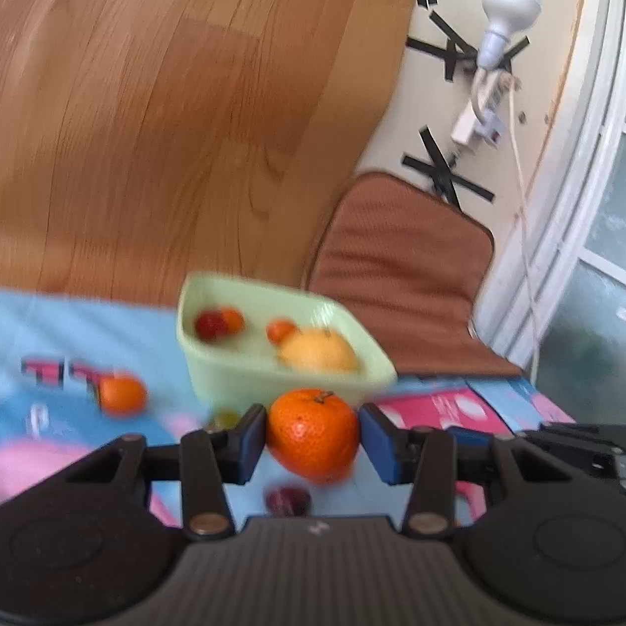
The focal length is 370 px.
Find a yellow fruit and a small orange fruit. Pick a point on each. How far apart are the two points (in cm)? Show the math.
Yellow fruit: pixel (310, 349), depth ≈ 29.5 cm
Small orange fruit: pixel (313, 430), depth ≈ 14.0 cm
Difference across the image ≈ 2.3 cm
Depth difference = 29.5 - 14.0 = 15.5 cm
Distance = √(difference across the image² + depth difference²) = √(2.3² + 15.5²) = 15.7 cm
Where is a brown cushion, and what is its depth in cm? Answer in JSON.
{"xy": [398, 256], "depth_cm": 55.0}
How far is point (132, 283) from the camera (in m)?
0.40
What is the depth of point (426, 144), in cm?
49.5
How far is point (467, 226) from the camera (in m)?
0.60
